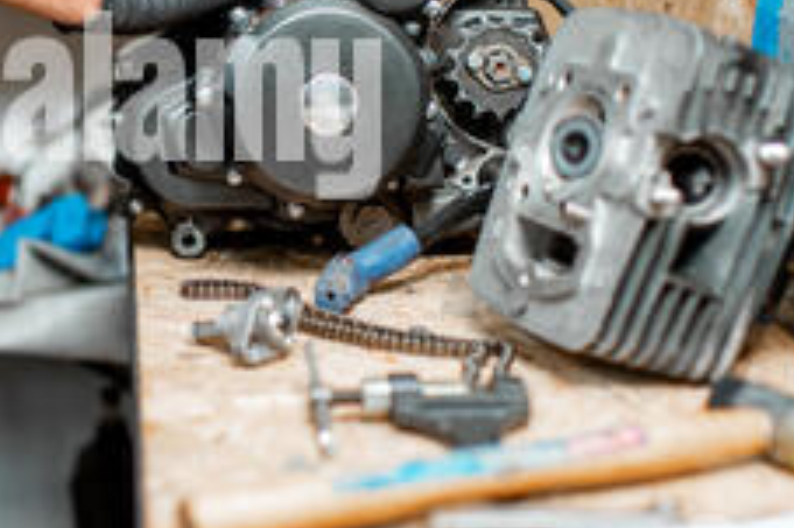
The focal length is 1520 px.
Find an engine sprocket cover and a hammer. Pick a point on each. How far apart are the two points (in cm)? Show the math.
Engine sprocket cover: at (327, 99), depth ≈ 81.2 cm
Hammer: at (484, 477), depth ≈ 60.1 cm
Offset across the image ≈ 16.2 cm
Depth offset = 81.2 - 60.1 = 21.1 cm
Straight-line distance = √(offset across the image² + depth offset²) = √(16.2² + 21.1²) = 26.6 cm
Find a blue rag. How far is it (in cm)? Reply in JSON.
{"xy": [47, 229], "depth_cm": 142.6}
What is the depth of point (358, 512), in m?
0.588
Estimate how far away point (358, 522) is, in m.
0.591
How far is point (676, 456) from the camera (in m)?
0.619
